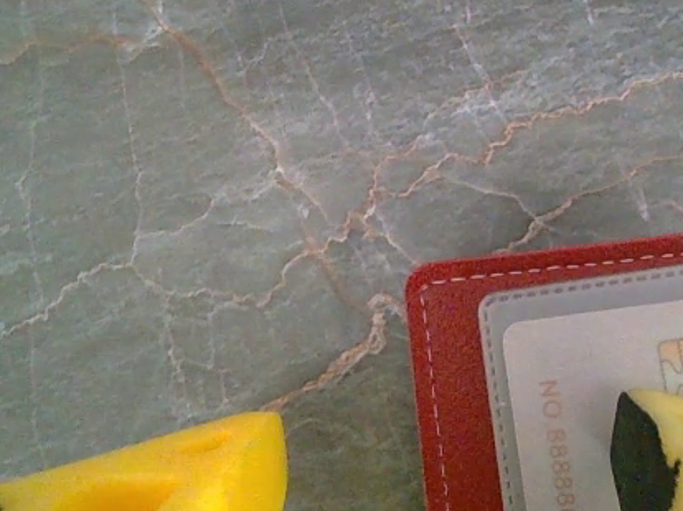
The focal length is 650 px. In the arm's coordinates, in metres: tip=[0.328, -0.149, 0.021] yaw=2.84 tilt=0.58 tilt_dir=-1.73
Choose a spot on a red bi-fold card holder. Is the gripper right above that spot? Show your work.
Red bi-fold card holder: pixel (449, 351)
Where the gripper would land: (454, 413)
Error right in the picture ≈ -0.001 m
Error up in the picture ≈ 0.009 m
Picture right, in the arm's axes = (cos(yaw), sin(yaw)) = (cos(2.84), sin(2.84)) = (-0.955, 0.297)
Picture up, in the arm's axes = (-sin(yaw), cos(yaw)) = (-0.297, -0.955)
Move = error right · picture right + error up · picture up = -0.001 · (-0.955, 0.297) + 0.009 · (-0.297, -0.955) = (-0.002, -0.009) m
New position = tip + move = (0.328, -0.149) + (-0.002, -0.009) = (0.326, -0.158) m
Length of the move = √((-0.002)² + (-0.009)²) = 0.009 m
Lined up (within 0.02 m)? 0.009 < 0.02, so yes
